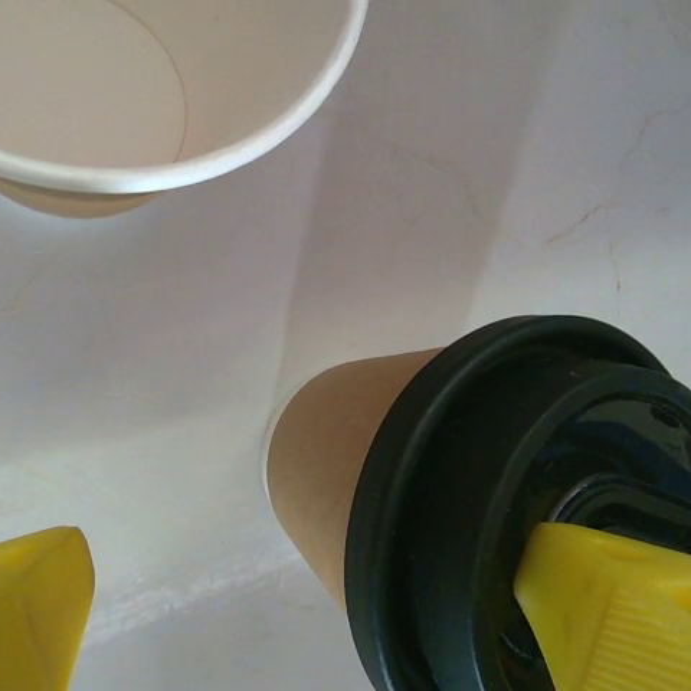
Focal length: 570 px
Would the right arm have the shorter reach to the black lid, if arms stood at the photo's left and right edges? yes
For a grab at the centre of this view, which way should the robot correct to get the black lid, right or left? right
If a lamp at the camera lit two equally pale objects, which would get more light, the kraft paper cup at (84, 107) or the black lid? the black lid
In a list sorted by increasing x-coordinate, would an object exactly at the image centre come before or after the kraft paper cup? after
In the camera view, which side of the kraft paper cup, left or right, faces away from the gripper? left
